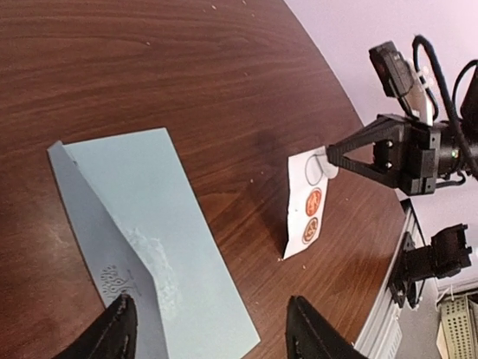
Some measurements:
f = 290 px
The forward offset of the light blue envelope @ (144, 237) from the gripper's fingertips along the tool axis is 0.109 m.
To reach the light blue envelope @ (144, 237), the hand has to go left.
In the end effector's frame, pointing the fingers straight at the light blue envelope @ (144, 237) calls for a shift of 0.052 m left and 0.057 m down.
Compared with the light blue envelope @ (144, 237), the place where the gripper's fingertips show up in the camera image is lower.
